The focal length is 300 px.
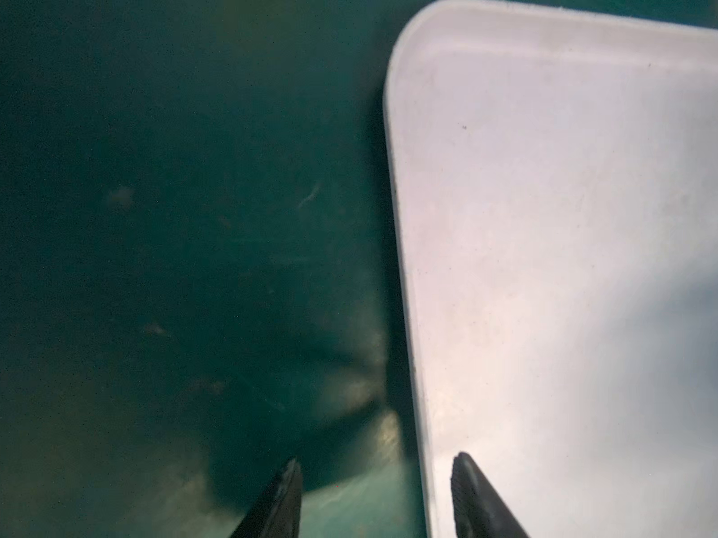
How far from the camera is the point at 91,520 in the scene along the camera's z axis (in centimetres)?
9.1

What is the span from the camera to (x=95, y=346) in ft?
0.31

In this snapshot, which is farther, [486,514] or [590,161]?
[590,161]

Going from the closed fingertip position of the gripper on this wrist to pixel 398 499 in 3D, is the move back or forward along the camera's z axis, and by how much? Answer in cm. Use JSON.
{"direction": "forward", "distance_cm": 2.5}

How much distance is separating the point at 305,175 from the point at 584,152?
0.414ft

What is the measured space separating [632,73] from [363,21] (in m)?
0.13

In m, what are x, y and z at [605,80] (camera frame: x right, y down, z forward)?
(0.112, -0.080, 0.139)

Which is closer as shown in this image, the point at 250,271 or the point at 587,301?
the point at 250,271

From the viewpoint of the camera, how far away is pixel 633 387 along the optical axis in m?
0.14

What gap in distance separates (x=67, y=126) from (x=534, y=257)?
0.17 metres

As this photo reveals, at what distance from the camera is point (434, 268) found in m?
0.12

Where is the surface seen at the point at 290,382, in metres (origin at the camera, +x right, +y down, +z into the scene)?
(-0.024, 0.038, 0.106)

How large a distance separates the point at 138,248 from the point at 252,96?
5.8 centimetres

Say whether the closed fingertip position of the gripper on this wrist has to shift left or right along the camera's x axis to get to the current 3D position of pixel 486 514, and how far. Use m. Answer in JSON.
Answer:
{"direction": "right", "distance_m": 0.025}

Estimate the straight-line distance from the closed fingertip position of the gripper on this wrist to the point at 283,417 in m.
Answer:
0.04

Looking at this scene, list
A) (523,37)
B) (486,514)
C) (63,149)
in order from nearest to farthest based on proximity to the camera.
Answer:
(486,514) < (63,149) < (523,37)

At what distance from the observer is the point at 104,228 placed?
3.73 inches

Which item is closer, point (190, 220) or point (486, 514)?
point (486, 514)

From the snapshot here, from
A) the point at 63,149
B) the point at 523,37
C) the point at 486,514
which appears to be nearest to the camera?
the point at 486,514

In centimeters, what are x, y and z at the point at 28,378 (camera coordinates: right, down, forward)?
(-9.5, 2.9, 8.9)

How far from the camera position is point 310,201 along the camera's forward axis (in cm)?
10.9

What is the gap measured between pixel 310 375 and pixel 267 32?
4.29 inches

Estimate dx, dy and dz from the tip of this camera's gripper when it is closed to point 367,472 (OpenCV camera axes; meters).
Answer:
(-0.001, 0.015, 0.022)

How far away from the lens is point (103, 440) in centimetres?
9.3

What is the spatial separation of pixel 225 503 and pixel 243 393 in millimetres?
36

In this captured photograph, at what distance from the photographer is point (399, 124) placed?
11.5cm

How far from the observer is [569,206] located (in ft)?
0.44
